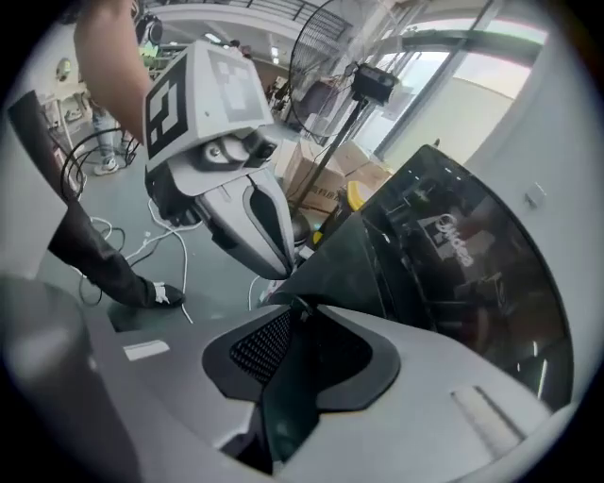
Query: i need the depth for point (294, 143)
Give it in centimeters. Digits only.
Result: 235.4
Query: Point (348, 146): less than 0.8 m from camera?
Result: No
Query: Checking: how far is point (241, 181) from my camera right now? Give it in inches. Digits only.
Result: 3.9
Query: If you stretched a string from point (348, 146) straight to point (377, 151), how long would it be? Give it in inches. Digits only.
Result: 18.7
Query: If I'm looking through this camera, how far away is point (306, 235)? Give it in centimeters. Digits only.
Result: 109.3
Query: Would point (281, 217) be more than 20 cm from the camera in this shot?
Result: No
